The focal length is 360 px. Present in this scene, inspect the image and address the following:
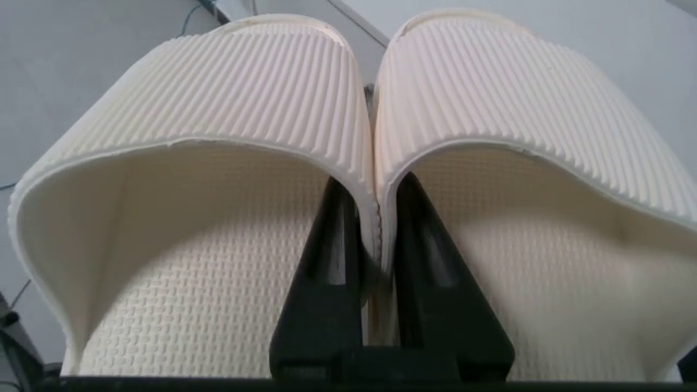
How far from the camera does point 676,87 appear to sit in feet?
1.373

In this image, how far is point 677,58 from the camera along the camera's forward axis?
1.359 feet

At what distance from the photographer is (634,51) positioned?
42.9cm

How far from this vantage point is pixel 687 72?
41.4 centimetres

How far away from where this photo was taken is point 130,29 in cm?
156.4

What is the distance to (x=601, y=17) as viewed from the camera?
43.7cm
